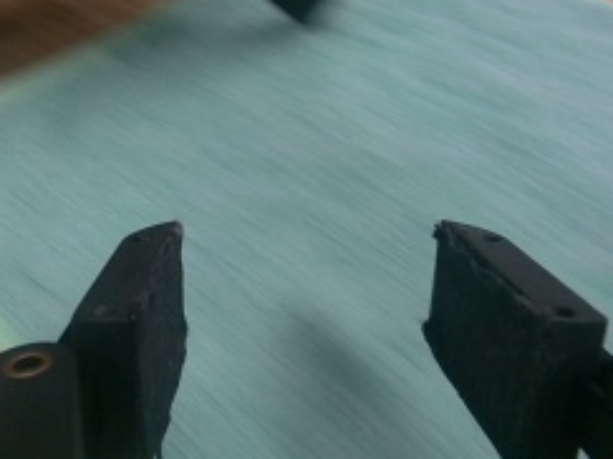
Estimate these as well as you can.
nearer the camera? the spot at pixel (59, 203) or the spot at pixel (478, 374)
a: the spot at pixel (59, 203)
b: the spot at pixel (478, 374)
b

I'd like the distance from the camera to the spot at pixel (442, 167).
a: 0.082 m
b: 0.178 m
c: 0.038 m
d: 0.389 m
b

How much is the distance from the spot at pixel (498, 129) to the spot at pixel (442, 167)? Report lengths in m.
0.027 m

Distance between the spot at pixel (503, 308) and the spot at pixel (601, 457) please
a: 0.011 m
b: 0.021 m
b

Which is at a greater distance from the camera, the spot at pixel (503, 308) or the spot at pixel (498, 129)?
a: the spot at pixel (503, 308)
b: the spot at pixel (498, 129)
b

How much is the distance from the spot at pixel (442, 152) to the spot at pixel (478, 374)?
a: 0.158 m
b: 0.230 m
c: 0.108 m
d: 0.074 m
c

